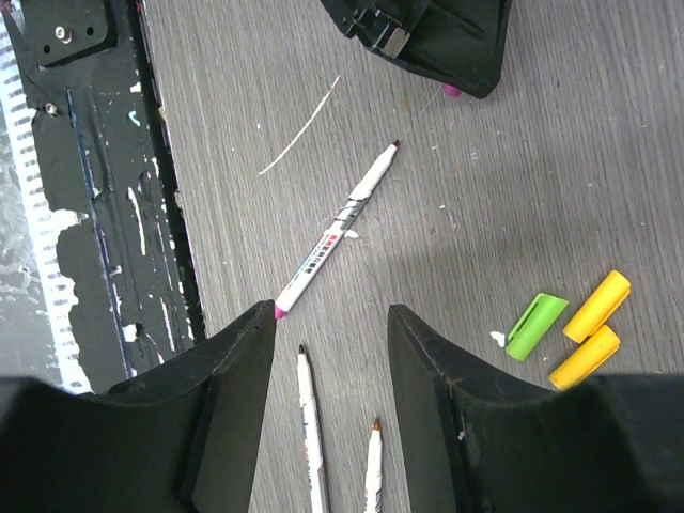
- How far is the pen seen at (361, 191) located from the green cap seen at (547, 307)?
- 122 mm
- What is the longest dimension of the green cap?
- 41 mm
